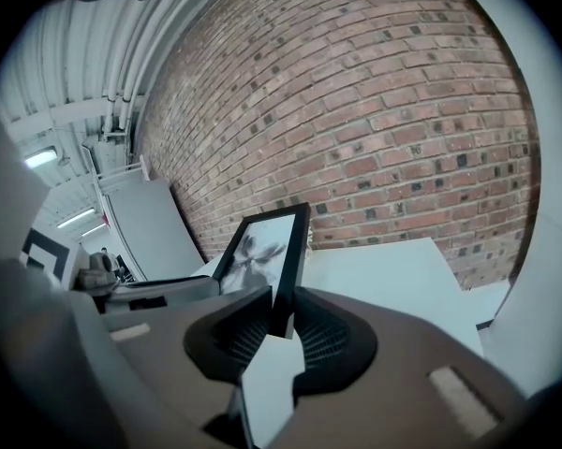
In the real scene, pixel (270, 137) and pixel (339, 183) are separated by 0.324 meters, point to point.
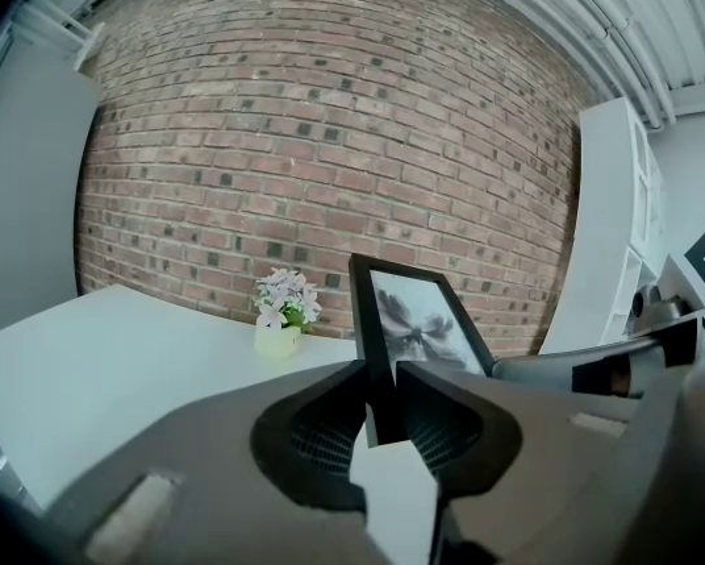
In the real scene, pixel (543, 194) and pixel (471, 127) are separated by 0.417 meters, point to point.
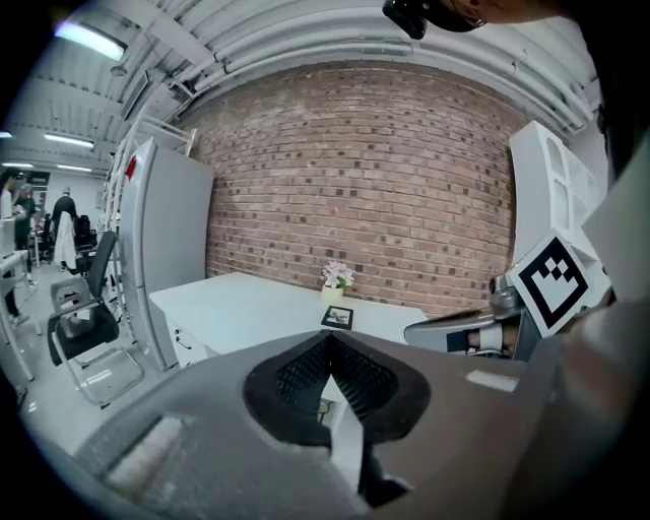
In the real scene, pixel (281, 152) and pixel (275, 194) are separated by 0.288 meters, point to point.
